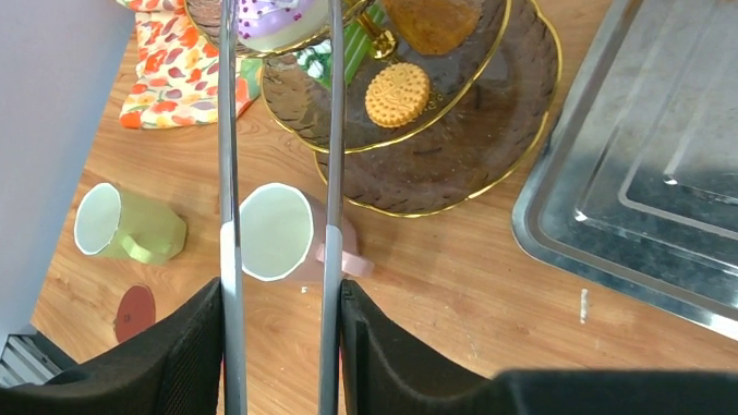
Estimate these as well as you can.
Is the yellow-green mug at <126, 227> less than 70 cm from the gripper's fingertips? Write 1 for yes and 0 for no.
1

